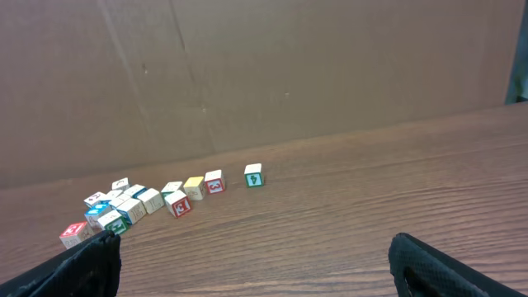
Numbering the items starting from the image's left edge, which gets number 1, the green-faced cube @ <253, 168> or the butterfly cube @ <77, 232>? the butterfly cube
Scrolling through this picture from its upper end, which of the butterfly cube @ <77, 232> or the green-faced cube @ <253, 168> do you come across first? the green-faced cube
Which way, right or left in the camera's view, would the red-lettered cube @ <176, 200> move if kicked on the side turned away from the butterfly cube @ <77, 232>? left
Tapping the red-lettered cube @ <176, 200> on its right edge sends it which way, toward the centre or away from the centre of the image? away from the centre
